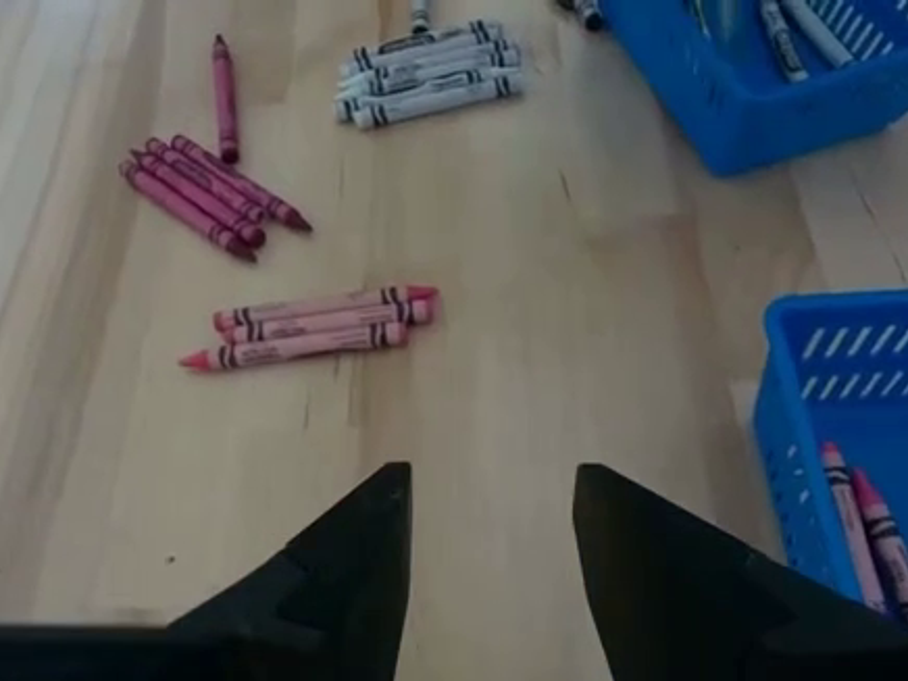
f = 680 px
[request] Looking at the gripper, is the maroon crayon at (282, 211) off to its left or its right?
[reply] left
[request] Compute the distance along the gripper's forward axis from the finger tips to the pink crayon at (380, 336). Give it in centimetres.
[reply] 15.7 cm
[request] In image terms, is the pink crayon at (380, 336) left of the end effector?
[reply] yes
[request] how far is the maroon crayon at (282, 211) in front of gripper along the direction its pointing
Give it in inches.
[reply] 8.2 in
